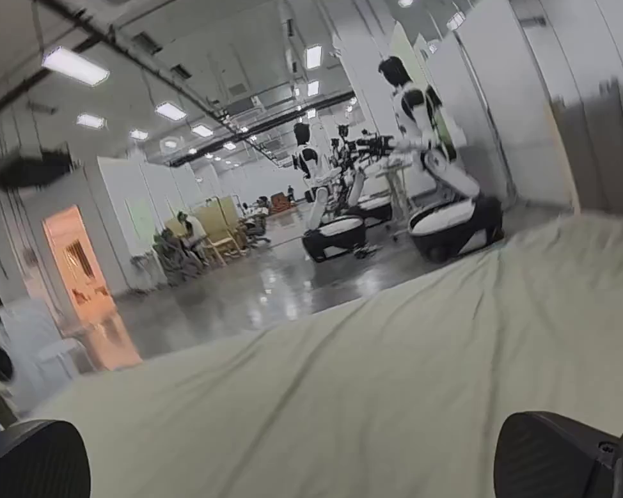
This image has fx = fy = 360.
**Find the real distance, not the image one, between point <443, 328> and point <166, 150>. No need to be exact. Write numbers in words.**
nine hundred six centimetres

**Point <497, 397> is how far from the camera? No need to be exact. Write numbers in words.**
forty-four centimetres

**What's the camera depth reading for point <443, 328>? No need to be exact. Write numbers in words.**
seventy-one centimetres

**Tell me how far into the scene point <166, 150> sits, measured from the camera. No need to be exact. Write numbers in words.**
eight hundred forty-six centimetres

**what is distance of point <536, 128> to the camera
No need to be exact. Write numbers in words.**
two hundred forty-three centimetres

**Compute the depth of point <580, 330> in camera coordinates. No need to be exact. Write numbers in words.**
forty-nine centimetres

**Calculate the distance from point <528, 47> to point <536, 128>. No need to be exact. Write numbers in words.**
sixty-five centimetres

